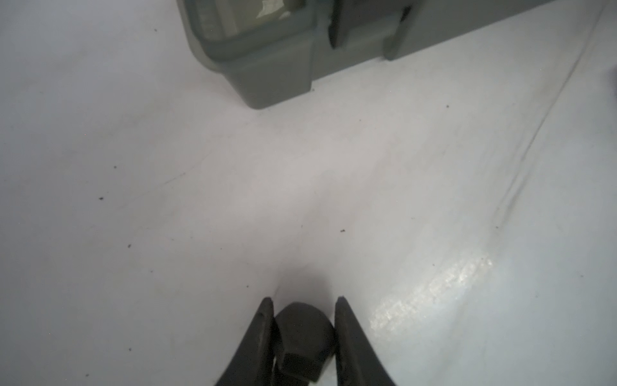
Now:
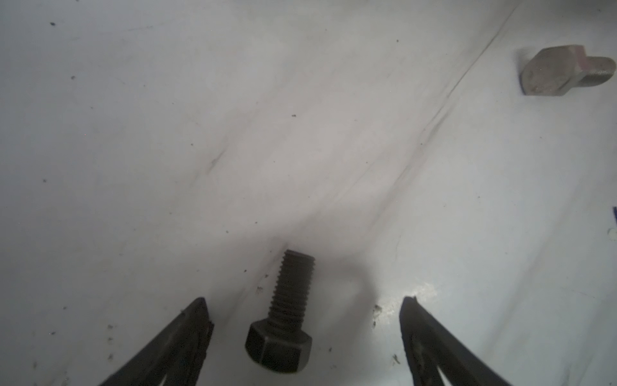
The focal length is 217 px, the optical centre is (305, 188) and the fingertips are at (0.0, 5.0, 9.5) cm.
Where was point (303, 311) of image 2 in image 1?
out of view
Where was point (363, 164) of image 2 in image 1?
[430, 267]
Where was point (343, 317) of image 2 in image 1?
out of view
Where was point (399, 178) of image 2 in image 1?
[476, 274]
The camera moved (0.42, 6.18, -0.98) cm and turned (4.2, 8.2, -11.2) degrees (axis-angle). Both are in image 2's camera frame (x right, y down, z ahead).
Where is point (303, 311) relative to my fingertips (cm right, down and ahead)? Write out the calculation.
Match in image 1: out of view, so can't triangulate
Estimated depth ≈ 9.0 cm
Right of the camera ≈ -0.1 cm
Down from the camera ≈ 4.8 cm
Offset = (right, down, depth) − fingertips = (-0.1, 4.8, 9.0) − (0.0, 5.0, 9.5) = (-0.1, -0.2, -0.5) cm
Between the fingers? yes
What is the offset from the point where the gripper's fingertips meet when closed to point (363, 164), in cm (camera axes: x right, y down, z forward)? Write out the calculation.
Match in image 1: (430, 267)
Lens distortion: small
Without the rotation = (430, 267) rotated by (-4.2, -8.2, 11.2) degrees = (377, 299)
Parallax in y = 299 − 164 = 135 px
Pixels from centre = 299 − 188 = 111 px
Depth = (focal length × move down − pixels from centre × move ahead) / parallax = (217 × 6.18 − 111 × (-0.98)) / 135 = (1341.06 − (-108.78)) / 135 = 1449.84 / 135 = 10.7 cm
Right of the camera = (x − centre x) × depth / focal length = (363 − 305) × 10.7 / 217 = 2.9 cm
Down from the camera = (y − centre y) × depth / focal length = (164 − 188) × 10.7 / 217 = -1.2 cm
Offset = (right, down, depth) − fingertips = (2.9, -1.2, 10.7) − (0.0, 5.0, 9.5) = (2.9, -6.2, 1.2) cm
Between the fingers? no
